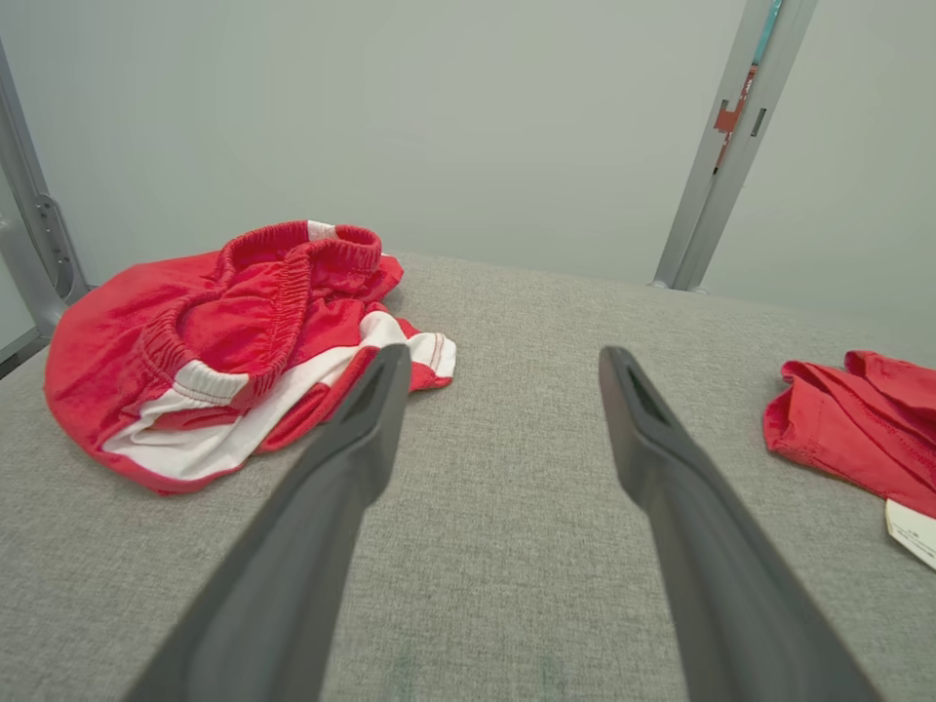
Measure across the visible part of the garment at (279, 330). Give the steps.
Physical span ≈ 18.4 cm
Opposite edges: (59, 423), (400, 279)
Apparent span = √((400 − 59)² + (423 − 279)²) = 370 px
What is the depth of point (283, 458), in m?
0.22
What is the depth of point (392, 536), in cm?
19.0
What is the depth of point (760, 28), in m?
0.55
